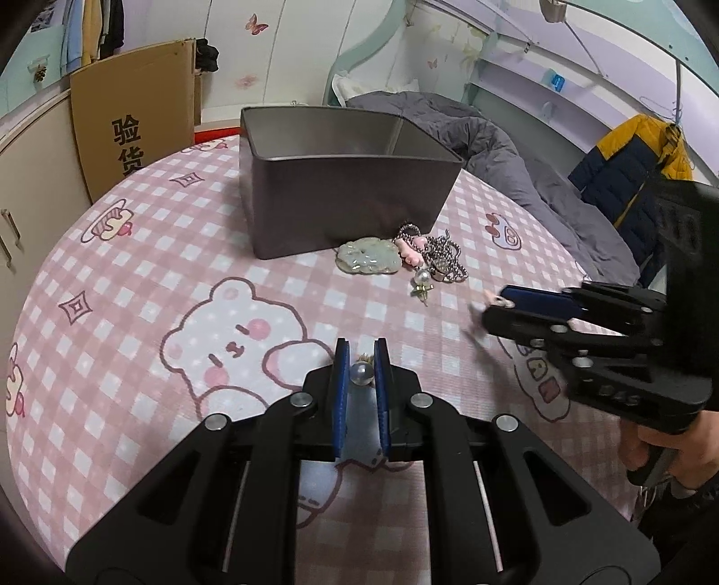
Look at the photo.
between the grey quilt at pixel column 494, row 149 and the grey metal box at pixel column 346, row 198 which is further from camera
Reply in plain English.
The grey quilt is deeper.

In this picture, how far from the camera is the pink charm at pixel column 411, row 252? Reply in plain English.
It's 7.4 inches away.

How far is the point at column 490, row 119 from the grey quilt at pixel column 494, row 149? Reply in plain English.
The distance is about 46.1 inches.

Hey, which is nearer the camera, the pearl earring at pixel column 421, row 280 or the point at column 199, row 334? Reply in plain English.
It's the point at column 199, row 334.

